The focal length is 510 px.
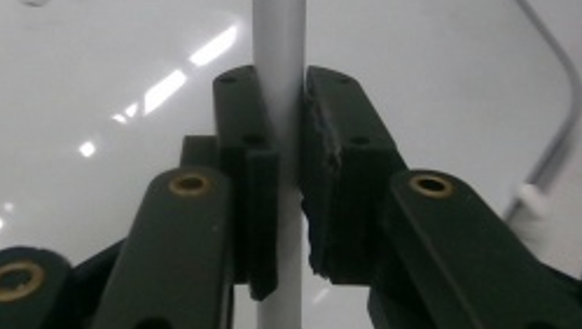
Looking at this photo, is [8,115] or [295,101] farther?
[8,115]

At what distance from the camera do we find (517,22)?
1.098ft

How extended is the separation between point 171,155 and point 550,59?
265mm

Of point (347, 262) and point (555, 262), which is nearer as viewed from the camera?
point (347, 262)

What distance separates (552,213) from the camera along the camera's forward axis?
330mm

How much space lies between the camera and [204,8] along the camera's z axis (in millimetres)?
232

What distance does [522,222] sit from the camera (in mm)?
326

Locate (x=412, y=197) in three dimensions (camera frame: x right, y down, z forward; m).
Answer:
(0.018, 0.005, 0.080)

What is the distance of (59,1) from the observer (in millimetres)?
201

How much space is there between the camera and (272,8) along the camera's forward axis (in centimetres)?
10.3

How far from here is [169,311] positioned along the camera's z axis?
5.6 cm

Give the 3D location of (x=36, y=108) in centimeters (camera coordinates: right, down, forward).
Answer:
(-9.9, -2.2, 18.8)

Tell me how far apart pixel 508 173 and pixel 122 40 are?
22.2 cm

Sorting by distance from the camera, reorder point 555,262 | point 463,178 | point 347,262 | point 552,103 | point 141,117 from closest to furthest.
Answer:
1. point 347,262
2. point 141,117
3. point 463,178
4. point 555,262
5. point 552,103

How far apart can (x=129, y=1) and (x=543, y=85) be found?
25.9 centimetres

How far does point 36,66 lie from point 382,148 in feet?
0.524

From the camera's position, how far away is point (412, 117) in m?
0.274

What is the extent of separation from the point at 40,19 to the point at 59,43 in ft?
0.039

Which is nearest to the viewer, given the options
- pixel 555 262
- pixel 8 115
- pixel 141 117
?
pixel 8 115

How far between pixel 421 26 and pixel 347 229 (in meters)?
0.229

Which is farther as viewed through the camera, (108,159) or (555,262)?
(555,262)

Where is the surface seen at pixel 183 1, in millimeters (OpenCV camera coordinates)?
(-49, -75, 227)

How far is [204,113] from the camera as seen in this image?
0.220m
